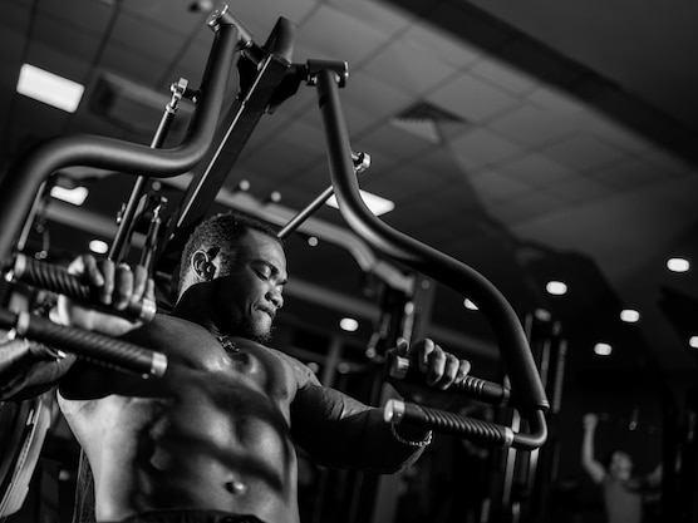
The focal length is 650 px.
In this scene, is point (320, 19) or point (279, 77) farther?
point (320, 19)

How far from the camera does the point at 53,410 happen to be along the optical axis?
274 centimetres

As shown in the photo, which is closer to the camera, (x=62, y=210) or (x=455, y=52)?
(x=455, y=52)

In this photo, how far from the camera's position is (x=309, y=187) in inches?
261

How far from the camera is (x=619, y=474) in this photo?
7166 mm

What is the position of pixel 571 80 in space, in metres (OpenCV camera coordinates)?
(1.45, -1.17, 4.29)

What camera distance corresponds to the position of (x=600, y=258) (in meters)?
7.01

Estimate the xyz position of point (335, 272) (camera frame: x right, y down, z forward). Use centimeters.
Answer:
(-19, 16, 933)

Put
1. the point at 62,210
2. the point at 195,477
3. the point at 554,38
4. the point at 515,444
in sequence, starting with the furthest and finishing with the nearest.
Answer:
the point at 62,210
the point at 554,38
the point at 195,477
the point at 515,444

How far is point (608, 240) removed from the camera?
650cm

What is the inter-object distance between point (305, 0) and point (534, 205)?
3.12 metres

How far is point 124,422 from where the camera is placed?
1.33m

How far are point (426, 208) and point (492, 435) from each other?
579 centimetres

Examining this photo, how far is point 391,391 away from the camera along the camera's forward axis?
4.78m

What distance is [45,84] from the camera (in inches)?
215

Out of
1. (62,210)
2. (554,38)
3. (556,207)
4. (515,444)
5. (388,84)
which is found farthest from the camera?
(62,210)

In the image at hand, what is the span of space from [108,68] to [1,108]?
1734 millimetres

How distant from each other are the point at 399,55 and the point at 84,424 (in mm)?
3470

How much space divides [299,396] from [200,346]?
1.07ft

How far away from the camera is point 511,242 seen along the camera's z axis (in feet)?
23.1

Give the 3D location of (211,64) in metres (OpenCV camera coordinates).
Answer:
(-0.24, -0.34, 1.13)

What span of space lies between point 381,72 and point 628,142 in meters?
1.90
